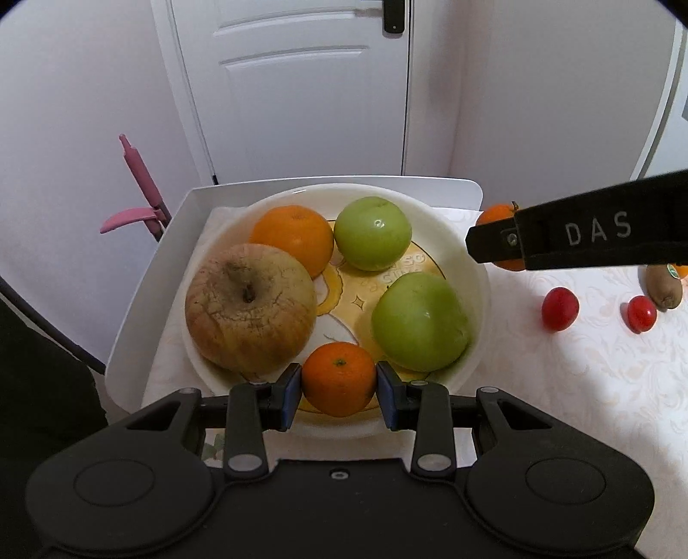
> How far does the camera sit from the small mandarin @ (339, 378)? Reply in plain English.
Around 131 mm.
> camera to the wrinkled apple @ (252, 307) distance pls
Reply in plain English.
The camera is 150 mm from the wrinkled apple @ (252, 307).
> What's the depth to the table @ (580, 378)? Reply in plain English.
179 mm or so.
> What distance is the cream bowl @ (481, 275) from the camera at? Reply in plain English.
Its depth is about 196 mm.
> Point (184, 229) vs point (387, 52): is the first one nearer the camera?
Yes
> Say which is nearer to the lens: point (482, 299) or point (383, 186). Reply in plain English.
That would be point (482, 299).
